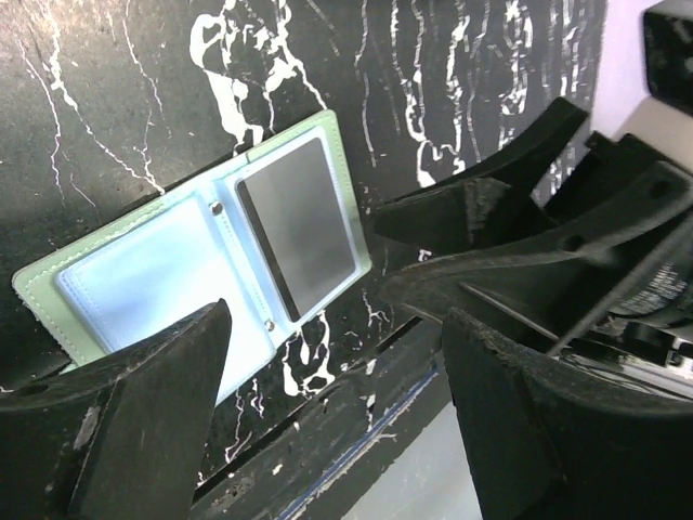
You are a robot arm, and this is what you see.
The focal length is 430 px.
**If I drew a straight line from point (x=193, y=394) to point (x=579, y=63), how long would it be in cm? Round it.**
54 cm.

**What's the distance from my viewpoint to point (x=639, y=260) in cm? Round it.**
16 cm.

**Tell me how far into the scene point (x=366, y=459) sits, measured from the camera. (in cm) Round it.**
33 cm.

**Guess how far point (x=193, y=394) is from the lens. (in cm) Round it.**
11 cm.

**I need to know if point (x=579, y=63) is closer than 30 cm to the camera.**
No.

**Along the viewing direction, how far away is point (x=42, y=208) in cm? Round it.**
14 cm.

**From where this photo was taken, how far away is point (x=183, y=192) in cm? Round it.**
18 cm.

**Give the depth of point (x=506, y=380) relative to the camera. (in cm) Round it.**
9 cm.

